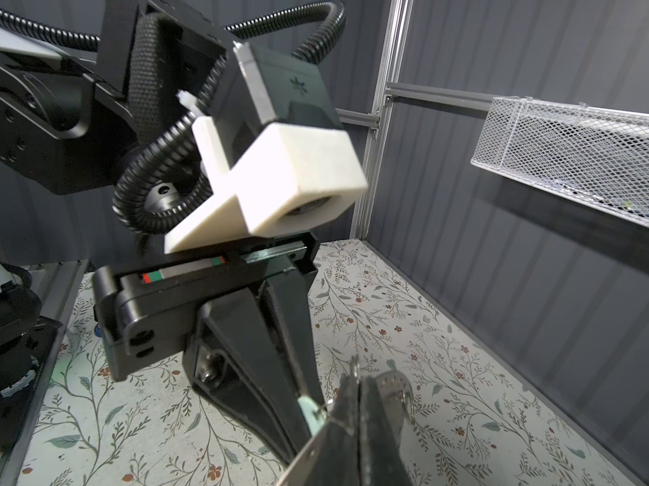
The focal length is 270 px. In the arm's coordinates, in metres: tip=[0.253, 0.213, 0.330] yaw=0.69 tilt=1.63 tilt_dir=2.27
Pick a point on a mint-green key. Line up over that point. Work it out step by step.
Mint-green key: at (308, 411)
Going straight down, the gripper lands: below the picture
Offset right in the picture ≈ -0.015 m
Offset up in the picture ≈ 0.011 m
Picture right, in the arm's axes = (cos(yaw), sin(yaw)) = (cos(0.69), sin(0.69)) = (0.771, 0.637)
Picture up, in the arm's axes = (-sin(yaw), cos(yaw)) = (-0.637, 0.771)
Move = offset right × picture right + offset up × picture up = -0.015 × (0.771, 0.637) + 0.011 × (-0.637, 0.771) = (-0.019, -0.001) m
Target = tip + move = (0.253, 0.213) + (-0.019, -0.001) = (0.234, 0.212) m
Length of the move = √((-0.019)² + (-0.001)²) = 0.019 m
Already lined up (within 0.02 m)? 0.019 < 0.02, so yes
